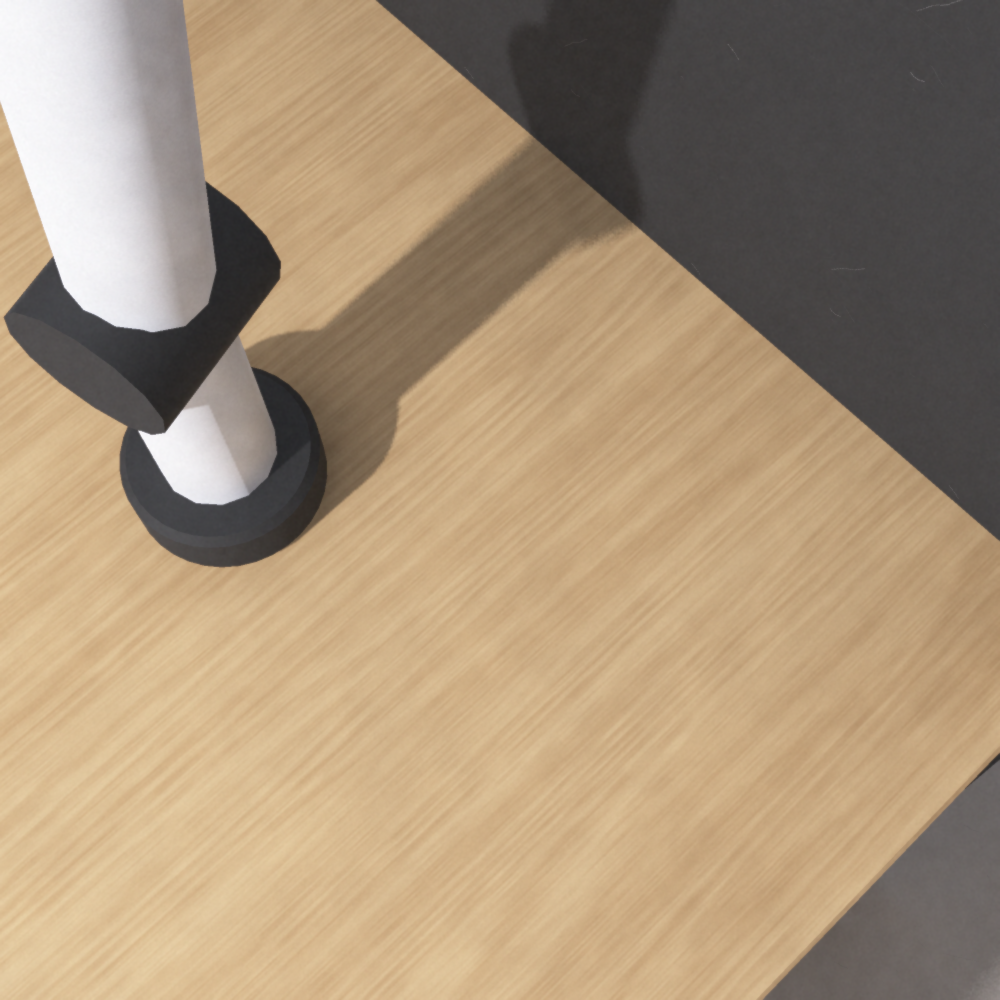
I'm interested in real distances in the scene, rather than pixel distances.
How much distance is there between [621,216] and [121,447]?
0.29 m

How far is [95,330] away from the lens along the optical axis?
1.865 ft

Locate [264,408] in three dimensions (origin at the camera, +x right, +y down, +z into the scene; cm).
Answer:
(-10.9, -4.2, 72.1)

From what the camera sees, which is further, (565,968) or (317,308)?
(317,308)

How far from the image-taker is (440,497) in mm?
774

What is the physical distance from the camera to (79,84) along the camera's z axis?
0.42m

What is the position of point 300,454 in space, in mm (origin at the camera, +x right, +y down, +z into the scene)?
(-96, -22, 747)

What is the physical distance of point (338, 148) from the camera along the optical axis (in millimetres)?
855

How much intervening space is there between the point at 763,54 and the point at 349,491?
0.29m

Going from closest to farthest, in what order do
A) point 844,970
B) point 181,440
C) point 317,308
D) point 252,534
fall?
point 181,440 < point 252,534 < point 317,308 < point 844,970

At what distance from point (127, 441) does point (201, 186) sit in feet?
0.84

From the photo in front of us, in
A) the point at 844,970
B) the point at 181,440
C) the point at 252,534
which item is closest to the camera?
the point at 181,440

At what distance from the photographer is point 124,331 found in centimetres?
57.2

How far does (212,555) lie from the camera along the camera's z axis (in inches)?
29.27

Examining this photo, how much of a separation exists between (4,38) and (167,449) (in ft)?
0.96

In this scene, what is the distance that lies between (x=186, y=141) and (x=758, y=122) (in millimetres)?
288

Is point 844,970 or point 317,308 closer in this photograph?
point 317,308

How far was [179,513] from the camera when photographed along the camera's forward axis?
28.99 inches

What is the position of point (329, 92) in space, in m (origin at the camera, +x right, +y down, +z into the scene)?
(-0.095, -0.228, 0.870)

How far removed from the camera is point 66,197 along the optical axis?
48.3cm

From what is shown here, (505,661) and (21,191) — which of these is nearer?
(505,661)

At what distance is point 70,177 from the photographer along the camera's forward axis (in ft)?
1.53

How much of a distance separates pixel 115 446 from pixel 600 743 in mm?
287
